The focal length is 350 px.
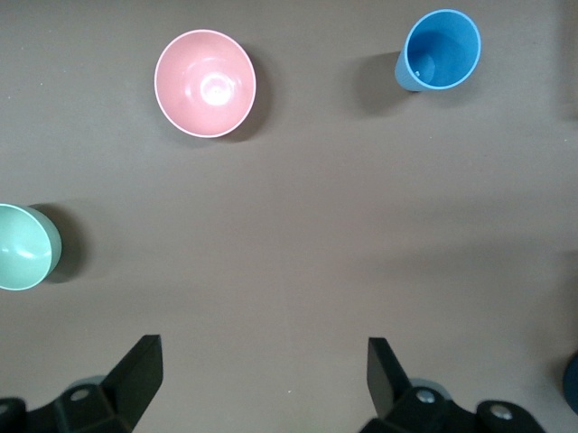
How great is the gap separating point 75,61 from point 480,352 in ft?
2.530

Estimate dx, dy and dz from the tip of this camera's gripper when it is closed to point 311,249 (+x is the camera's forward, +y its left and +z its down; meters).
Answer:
(0.381, -0.042, -0.011)

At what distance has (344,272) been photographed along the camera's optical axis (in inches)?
21.62

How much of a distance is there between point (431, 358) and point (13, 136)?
2.470 ft

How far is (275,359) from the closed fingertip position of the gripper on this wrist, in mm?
460

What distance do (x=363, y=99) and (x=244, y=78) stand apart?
6.67 inches

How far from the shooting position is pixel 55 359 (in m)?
0.613

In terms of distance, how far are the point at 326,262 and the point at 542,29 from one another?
43.6 cm

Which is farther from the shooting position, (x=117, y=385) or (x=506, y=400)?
(x=506, y=400)

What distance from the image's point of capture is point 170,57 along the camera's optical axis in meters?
0.457

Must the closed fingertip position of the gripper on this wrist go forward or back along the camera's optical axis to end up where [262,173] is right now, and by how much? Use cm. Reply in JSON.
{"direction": "forward", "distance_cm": 36.2}

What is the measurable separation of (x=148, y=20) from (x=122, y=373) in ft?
1.713

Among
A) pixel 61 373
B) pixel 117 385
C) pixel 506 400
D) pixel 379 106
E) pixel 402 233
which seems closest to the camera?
pixel 117 385

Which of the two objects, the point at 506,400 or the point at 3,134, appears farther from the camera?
the point at 506,400

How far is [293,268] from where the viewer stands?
1.813 feet

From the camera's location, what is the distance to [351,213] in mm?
530

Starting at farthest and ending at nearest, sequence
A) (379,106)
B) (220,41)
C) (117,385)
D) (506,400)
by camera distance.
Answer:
(506,400), (379,106), (220,41), (117,385)

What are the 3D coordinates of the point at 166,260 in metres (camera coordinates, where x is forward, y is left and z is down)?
(0.563, 0.201, 0.068)

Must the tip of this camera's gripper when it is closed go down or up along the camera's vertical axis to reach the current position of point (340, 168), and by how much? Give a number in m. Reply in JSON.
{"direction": "up", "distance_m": 0.133}

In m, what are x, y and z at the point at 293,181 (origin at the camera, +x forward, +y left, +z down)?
(0.525, -0.004, -0.054)

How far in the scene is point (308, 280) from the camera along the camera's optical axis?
555 millimetres

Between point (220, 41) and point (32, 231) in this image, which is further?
point (32, 231)

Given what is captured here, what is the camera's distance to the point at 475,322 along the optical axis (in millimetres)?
553

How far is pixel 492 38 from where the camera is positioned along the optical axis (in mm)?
471

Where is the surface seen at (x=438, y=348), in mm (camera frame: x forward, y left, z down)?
(566, -240, 214)

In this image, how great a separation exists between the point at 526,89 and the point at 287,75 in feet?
1.096

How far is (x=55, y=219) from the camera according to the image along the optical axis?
22.07 inches
